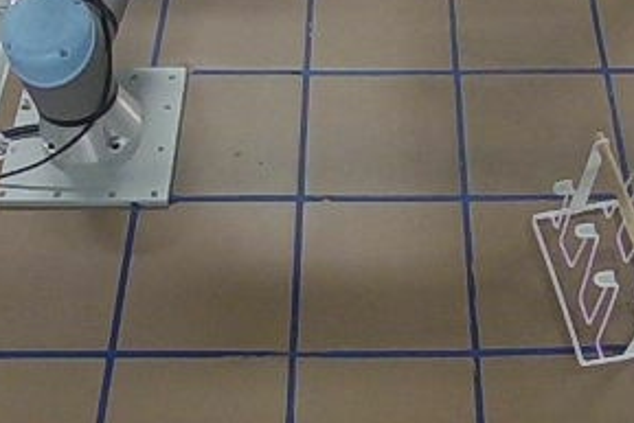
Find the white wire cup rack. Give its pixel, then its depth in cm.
(599, 248), 113.9 cm
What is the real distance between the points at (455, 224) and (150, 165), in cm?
45.8
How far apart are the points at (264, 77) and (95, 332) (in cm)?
48.1
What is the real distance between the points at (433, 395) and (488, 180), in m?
0.339
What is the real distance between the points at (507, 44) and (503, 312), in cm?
48.1
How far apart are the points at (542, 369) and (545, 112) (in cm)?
42.3
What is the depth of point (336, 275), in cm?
112.0
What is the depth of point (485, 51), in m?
1.316
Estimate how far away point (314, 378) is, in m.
1.050
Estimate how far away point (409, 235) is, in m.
1.151
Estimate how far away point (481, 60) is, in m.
1.308
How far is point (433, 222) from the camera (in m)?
1.160
